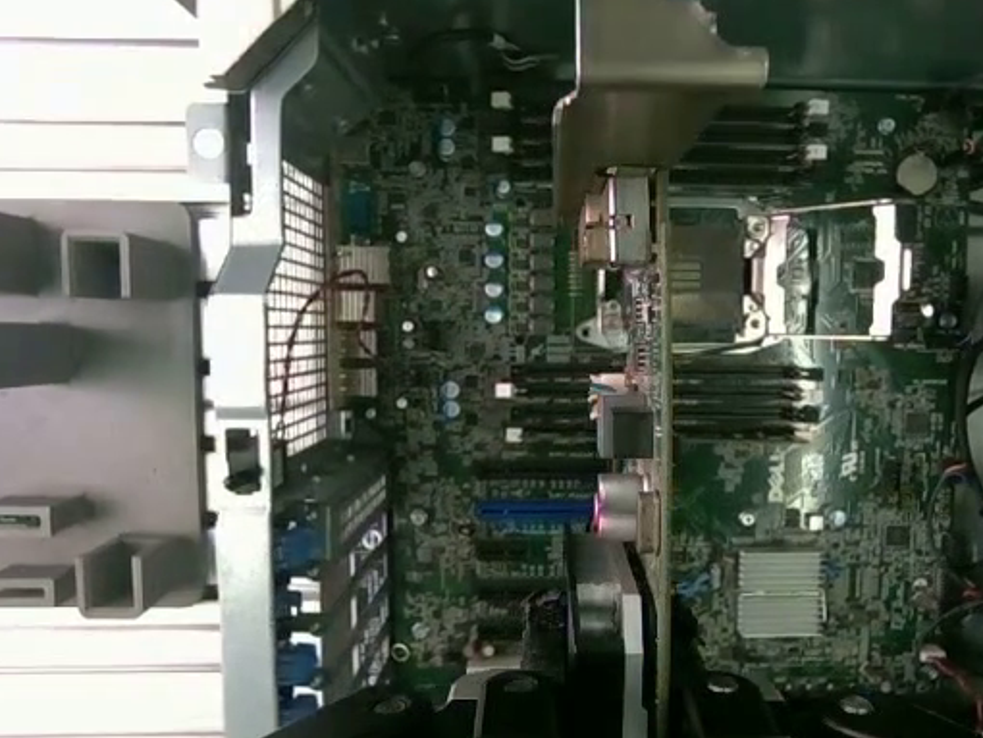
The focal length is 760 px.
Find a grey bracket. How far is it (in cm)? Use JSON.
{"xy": [135, 573], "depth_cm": 35.2}
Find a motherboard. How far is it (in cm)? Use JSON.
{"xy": [798, 299], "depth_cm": 37.1}
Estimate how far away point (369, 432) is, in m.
0.367
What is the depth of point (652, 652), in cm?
12.3
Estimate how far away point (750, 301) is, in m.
0.370
